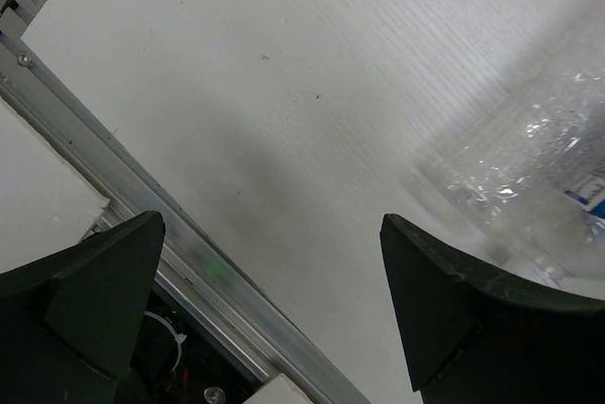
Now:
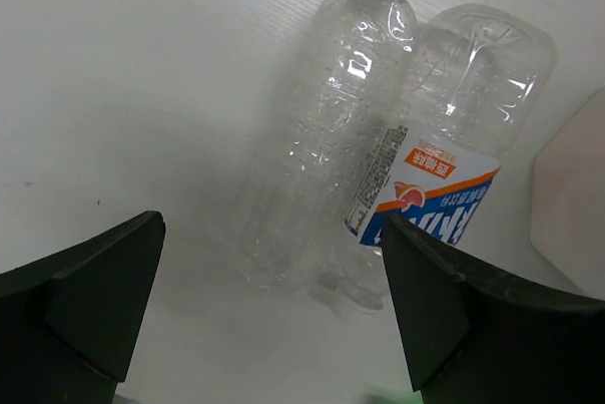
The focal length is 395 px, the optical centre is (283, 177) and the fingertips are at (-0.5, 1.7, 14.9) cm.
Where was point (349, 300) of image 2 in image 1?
[533, 265]
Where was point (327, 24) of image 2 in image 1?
out of view
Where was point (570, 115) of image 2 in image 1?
out of view
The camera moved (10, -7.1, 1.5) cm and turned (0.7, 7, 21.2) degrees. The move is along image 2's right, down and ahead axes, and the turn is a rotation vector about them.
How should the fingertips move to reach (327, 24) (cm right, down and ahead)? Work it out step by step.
In image 1: out of view, so can't triangulate
Depth by eye ≈ 22.3 cm
Right of the camera = (x - centre x) · depth / focal length = (327 - 283) · 22.3 / 395 = 2.5 cm
Down from the camera = (y - centre y) · depth / focal length = (24 - 177) · 22.3 / 395 = -8.6 cm
Offset = (right, down, depth) - fingertips = (2.5, -8.6, 22.3) - (-0.5, 1.7, 14.9) = (3.0, -10.3, 7.4) cm
Would the fingertips close on that exact spot? no
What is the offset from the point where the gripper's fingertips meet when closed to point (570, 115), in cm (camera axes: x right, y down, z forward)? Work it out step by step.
In image 1: out of view, so can't triangulate
Depth by eye ≈ 26.5 cm
Right of the camera ≈ 19.5 cm
Down from the camera ≈ -4.2 cm
Offset = (right, down, depth) - fingertips = (19.5, -4.2, 26.5) - (-0.5, 1.7, 14.9) = (20.0, -5.9, 11.6) cm
Would the fingertips close on that exact spot? no
